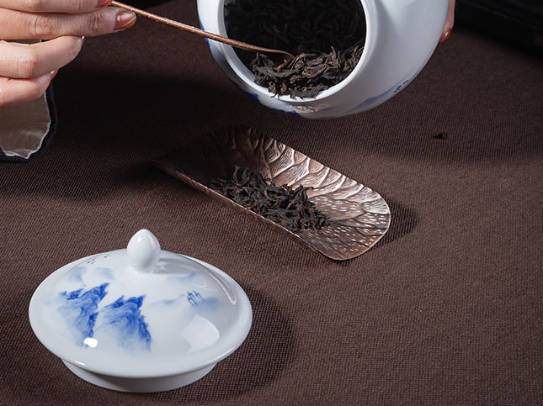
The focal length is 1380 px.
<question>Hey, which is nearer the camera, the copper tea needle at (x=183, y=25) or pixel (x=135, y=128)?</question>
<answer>the copper tea needle at (x=183, y=25)</answer>
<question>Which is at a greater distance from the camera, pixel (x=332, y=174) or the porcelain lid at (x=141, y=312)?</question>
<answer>pixel (x=332, y=174)</answer>
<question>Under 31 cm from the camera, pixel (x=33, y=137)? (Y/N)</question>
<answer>N</answer>
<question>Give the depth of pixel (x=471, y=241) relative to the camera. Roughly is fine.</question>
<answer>66 cm</answer>
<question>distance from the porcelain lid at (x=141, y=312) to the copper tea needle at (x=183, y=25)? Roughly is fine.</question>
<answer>14 cm</answer>
